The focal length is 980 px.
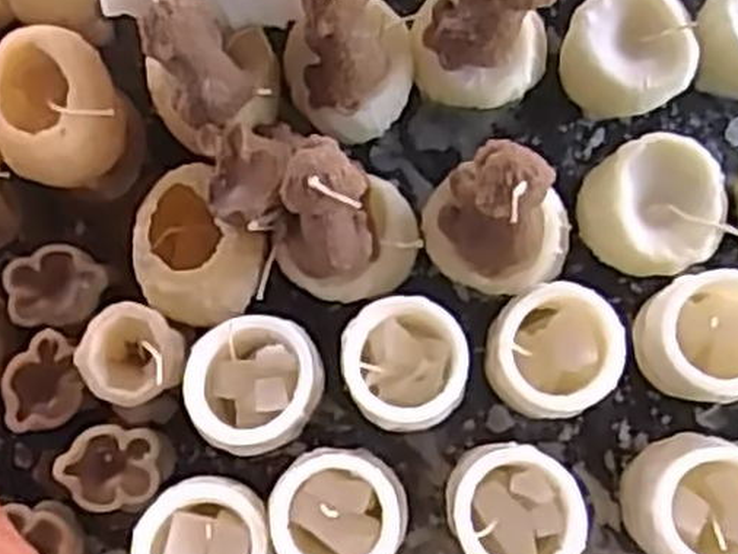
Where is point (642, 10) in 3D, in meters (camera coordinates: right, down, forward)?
(0.149, -0.145, 0.527)

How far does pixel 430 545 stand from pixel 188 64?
293 mm

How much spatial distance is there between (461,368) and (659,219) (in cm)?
14.6

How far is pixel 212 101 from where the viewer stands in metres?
0.479

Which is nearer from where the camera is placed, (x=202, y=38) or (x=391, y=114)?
(x=202, y=38)

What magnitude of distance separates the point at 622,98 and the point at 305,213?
0.189 meters

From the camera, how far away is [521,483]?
18.12 inches

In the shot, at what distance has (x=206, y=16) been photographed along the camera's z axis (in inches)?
18.05

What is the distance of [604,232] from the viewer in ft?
1.701

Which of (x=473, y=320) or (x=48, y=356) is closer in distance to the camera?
(x=48, y=356)

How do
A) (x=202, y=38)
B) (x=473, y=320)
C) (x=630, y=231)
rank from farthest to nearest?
(x=473, y=320) > (x=630, y=231) > (x=202, y=38)

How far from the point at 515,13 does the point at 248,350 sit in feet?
0.702

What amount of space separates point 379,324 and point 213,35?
6.32 inches

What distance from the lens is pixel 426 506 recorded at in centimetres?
55.8

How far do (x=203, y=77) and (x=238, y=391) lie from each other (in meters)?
0.154

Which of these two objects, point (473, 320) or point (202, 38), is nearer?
point (202, 38)

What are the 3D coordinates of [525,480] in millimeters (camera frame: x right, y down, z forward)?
(74, 95, 460)

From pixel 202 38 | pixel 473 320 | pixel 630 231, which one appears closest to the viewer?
pixel 202 38

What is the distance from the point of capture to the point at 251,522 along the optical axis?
18.02 inches

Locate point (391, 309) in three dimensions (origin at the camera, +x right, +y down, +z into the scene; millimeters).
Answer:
(11, 15, 464)

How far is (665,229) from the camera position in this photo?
1.706ft

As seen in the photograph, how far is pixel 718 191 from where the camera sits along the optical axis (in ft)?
1.678

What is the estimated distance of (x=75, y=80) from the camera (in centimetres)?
49.7
